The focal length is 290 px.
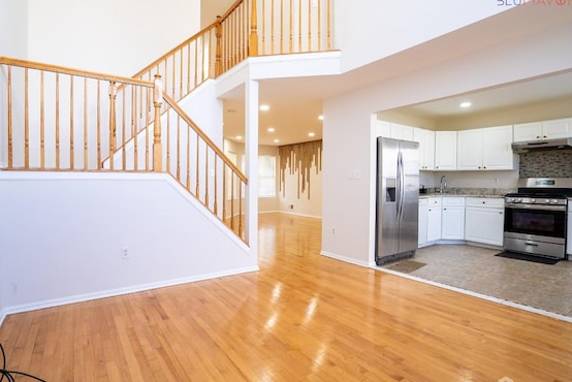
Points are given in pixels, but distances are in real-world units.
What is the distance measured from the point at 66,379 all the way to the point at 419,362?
219 cm

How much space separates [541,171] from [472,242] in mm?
1598

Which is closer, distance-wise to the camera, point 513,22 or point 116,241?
point 513,22

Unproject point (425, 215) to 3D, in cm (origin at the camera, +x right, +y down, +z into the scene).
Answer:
(246, 42, 527)

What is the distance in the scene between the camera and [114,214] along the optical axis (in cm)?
297

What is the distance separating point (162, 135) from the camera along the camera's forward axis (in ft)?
14.1

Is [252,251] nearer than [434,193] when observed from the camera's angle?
Yes

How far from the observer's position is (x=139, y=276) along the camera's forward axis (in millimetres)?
3139

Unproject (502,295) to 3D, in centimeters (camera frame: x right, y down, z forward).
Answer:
(222, 108, 312)

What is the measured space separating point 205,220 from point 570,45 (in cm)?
372

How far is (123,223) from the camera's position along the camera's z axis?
302 cm

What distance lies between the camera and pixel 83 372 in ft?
5.86

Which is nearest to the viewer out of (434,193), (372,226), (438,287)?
(438,287)

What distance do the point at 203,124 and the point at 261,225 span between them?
3.81 metres

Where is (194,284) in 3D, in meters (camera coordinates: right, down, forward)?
(-1.05, 1.07, 3.34)

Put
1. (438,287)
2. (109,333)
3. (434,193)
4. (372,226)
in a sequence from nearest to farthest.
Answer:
(109,333) < (438,287) < (372,226) < (434,193)

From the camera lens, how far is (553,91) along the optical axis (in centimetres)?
432

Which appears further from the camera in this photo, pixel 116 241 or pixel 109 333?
pixel 116 241

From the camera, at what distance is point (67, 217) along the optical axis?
2753mm

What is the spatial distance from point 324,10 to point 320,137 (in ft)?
15.2

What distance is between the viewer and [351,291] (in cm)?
321

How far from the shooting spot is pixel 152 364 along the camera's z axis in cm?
187

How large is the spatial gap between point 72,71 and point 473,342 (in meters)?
4.15
